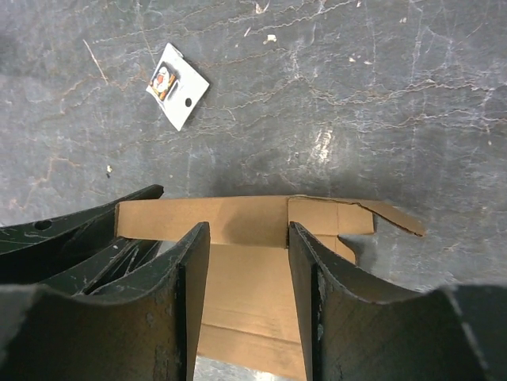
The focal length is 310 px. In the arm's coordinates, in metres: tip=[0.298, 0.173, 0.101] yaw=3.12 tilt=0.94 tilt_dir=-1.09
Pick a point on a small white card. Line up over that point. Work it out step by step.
Small white card: pixel (177, 86)
Where the gripper would land: (254, 226)
Error right in the picture ≈ -0.127 m
Error up in the picture ≈ 0.098 m
Picture right, in the arm's axes = (cos(yaw), sin(yaw)) = (cos(3.12), sin(3.12)) = (-1.000, 0.022)
Picture up, in the arm's axes = (-sin(yaw), cos(yaw)) = (-0.022, -1.000)
Move = error right × picture right + error up × picture up = -0.127 × (-1.000, 0.022) + 0.098 × (-0.022, -1.000) = (0.125, -0.101) m
Goal = tip + move = (0.298, 0.173) + (0.125, -0.101) = (0.423, 0.072) m
Length of the move = √(0.125² + (-0.101)²) = 0.161 m
Lined up before the move (within 0.02 m)? 0.161 ≥ 0.02, so no
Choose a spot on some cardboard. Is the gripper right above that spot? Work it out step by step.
Cardboard: pixel (249, 327)
Where the gripper would land: (254, 226)
Error right in the picture ≈ -0.048 m
Error up in the picture ≈ -0.098 m
Picture right, in the arm's axes = (cos(yaw), sin(yaw)) = (cos(3.12), sin(3.12)) = (-1.000, 0.022)
Picture up, in the arm's axes = (-sin(yaw), cos(yaw)) = (-0.022, -1.000)
Move = error right × picture right + error up × picture up = -0.048 × (-1.000, 0.022) + (-0.098) × (-0.022, -1.000) = (0.050, 0.097) m
Goal = tip + move = (0.298, 0.173) + (0.050, 0.097) = (0.348, 0.270) m
Length of the move = √(0.050² + 0.097²) = 0.109 m
Lined up (within 0.02 m)? 0.109 ≥ 0.02, so no
